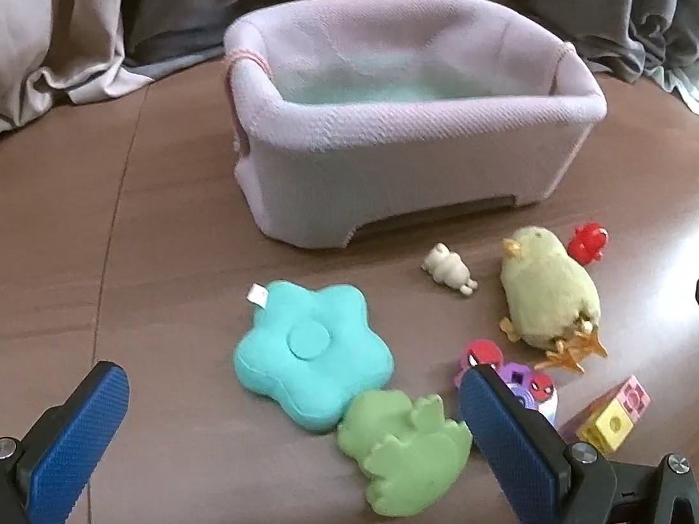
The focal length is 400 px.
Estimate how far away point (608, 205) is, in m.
0.26
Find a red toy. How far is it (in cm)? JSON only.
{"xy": [481, 350], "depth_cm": 18.4}
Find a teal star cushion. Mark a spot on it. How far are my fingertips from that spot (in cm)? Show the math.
Where the fingertips would meet: at (293, 354), depth: about 13.1 cm
Teal star cushion: at (310, 350), depth: about 19.0 cm
Ahead = object depth - fingertip depth = 19.0 - 13.1 = 5.9 cm
Right of the fingertips: about 0.8 cm
Down from the fingertips: about 1.4 cm
Distance = sqrt(ahead^2 + right^2 + down^2) = sqrt(5.9^2 + 0.8^2 + 1.4^2) = 6.1 cm
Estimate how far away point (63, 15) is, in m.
0.33
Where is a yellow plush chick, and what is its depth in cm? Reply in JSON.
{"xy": [551, 296], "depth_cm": 17.3}
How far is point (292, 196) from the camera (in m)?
0.21
